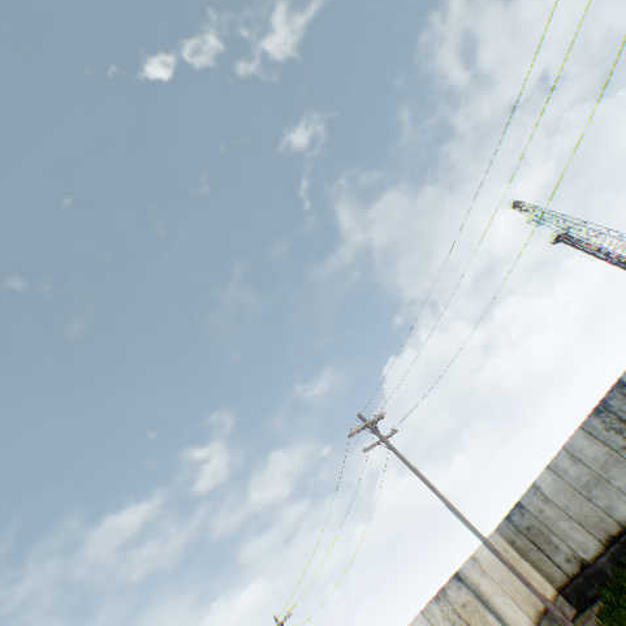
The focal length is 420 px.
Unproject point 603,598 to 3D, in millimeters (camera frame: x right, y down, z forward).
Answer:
(9630, 9451, 16398)

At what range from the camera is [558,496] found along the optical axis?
18.7 m

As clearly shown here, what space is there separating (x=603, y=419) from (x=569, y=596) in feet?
26.8

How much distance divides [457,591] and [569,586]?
4.68 m

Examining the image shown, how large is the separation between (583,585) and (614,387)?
338 inches

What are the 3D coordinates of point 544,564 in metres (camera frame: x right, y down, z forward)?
(9.53, 10.35, 19.99)

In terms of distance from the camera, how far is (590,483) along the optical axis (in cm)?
1771

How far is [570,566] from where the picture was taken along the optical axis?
19.2 m

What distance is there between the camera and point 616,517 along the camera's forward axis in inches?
685

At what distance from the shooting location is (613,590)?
1629 centimetres

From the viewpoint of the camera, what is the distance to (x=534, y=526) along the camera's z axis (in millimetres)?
19864

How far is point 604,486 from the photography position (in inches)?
684

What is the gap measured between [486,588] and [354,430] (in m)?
8.07

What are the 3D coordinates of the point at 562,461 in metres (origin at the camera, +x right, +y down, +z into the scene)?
(9.58, 5.59, 18.20)

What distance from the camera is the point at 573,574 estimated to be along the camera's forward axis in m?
19.2

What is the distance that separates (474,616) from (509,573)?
113 inches

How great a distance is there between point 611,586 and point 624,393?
21.4 ft

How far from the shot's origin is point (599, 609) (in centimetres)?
1600
